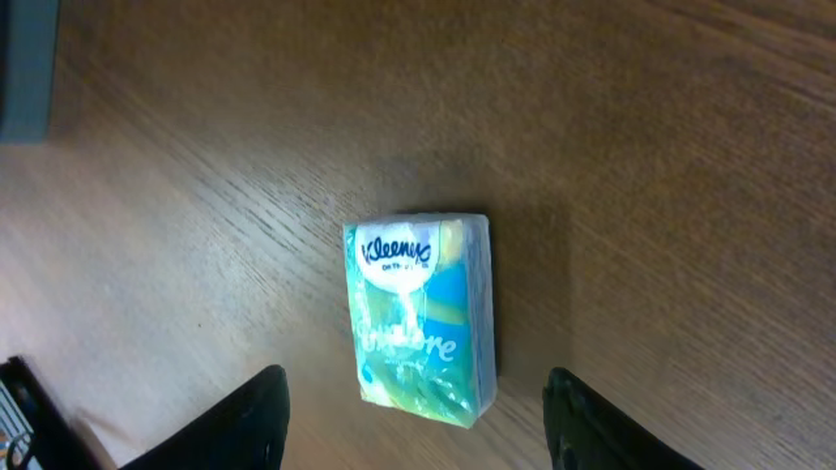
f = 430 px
Operator: How should I move — left/right, up/down — so the gripper aims at the small teal pack at pixel (416, 255)?
Robot: 0.0 centimetres to the right / 0.4 centimetres up
Operator: distance camera the small teal pack at pixel (416, 255)
1. 21.4 centimetres
2. 31.6 centimetres
3. 14.4 centimetres
Robot: 3. 14.4 centimetres
